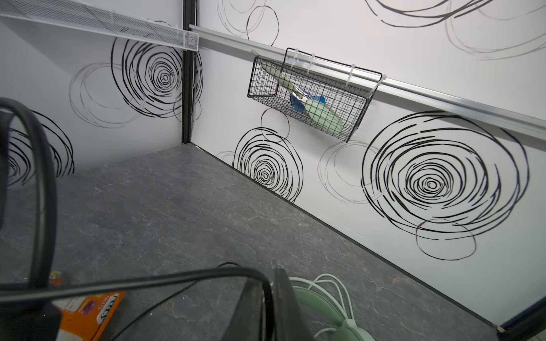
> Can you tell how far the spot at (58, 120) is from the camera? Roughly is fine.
~53 centimeters
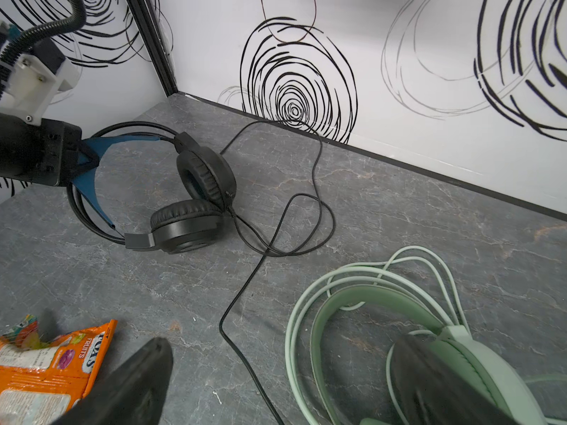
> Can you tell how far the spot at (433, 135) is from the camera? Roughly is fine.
~45 centimeters
